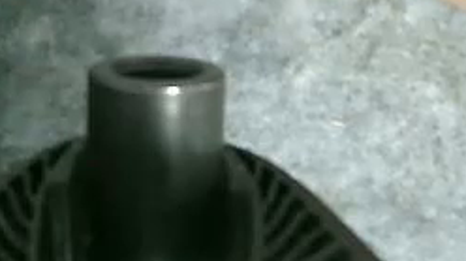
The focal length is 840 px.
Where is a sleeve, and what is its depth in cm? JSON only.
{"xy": [155, 121], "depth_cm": 10.9}
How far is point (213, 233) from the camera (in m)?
0.114
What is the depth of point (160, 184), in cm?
11.0
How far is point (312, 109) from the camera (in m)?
0.152
